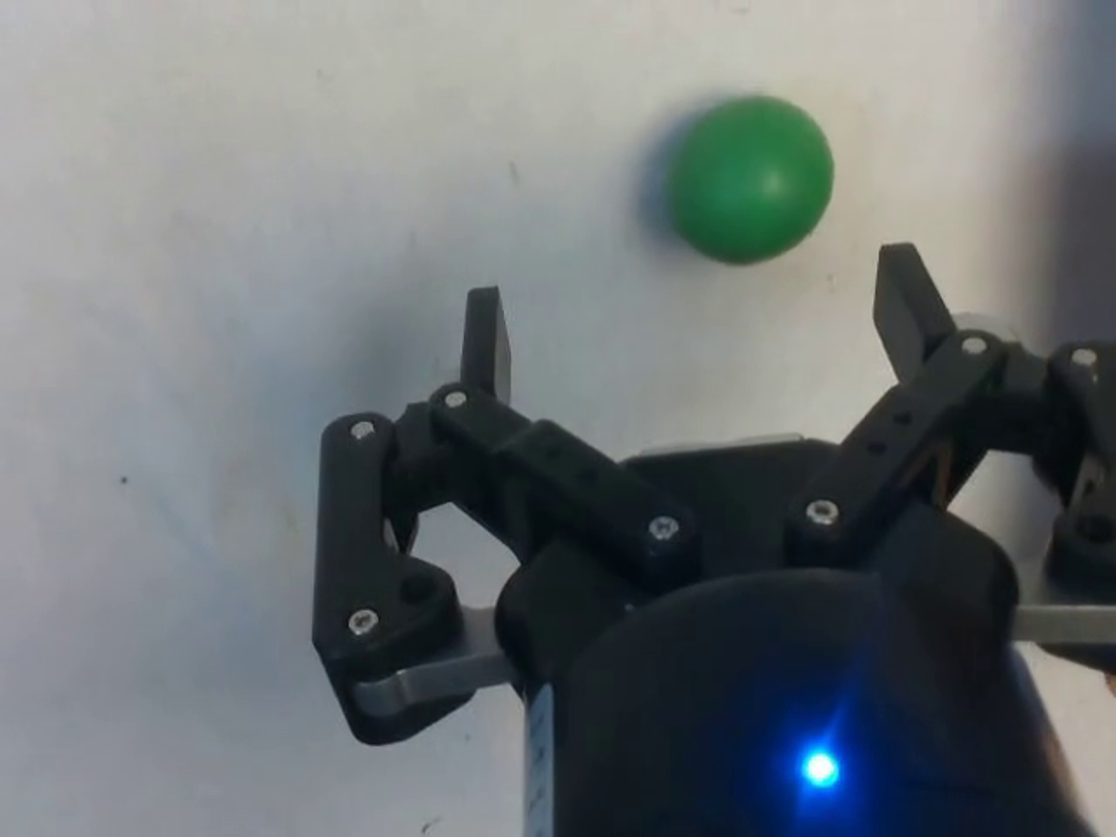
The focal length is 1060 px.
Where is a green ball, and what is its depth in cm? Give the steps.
Pixel: (750, 187)
Edge pixels: (750, 96), (750, 262)
Apparent span = 262 - 96 = 166 px
Physical span ~ 4.2 cm
Depth = focal length * physical span / apparent span = 1060 * 4.2 / 166 = 26.8 cm
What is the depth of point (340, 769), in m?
0.458
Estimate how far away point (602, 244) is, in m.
0.315
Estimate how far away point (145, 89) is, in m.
0.280
